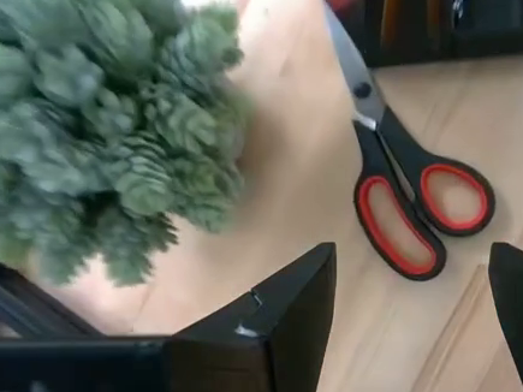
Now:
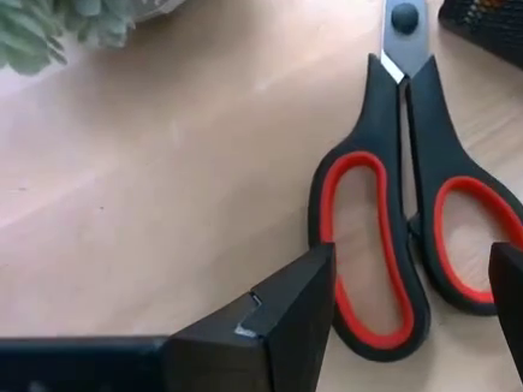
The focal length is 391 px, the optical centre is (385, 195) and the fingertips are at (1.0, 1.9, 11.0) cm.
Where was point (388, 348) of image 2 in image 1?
[426, 271]
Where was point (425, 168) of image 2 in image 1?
[407, 167]
